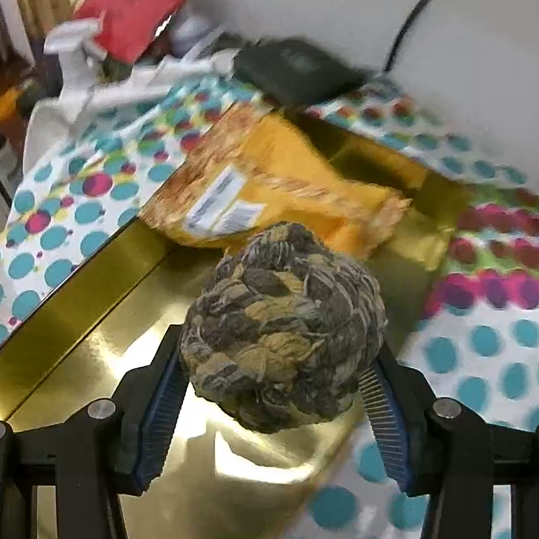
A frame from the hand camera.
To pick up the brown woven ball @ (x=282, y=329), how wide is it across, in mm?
46 millimeters
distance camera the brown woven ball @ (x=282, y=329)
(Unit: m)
0.081 meters
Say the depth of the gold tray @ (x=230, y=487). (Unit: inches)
6.6 inches
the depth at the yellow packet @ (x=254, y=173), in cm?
23.0 centimeters
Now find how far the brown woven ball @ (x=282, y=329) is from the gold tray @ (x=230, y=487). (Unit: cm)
14.3 centimeters
